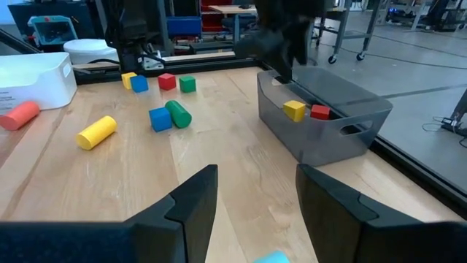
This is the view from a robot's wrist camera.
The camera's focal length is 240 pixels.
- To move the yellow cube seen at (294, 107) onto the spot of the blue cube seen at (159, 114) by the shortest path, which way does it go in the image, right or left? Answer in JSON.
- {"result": "left"}
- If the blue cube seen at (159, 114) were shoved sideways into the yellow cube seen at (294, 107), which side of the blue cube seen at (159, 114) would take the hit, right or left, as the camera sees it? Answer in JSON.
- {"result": "right"}
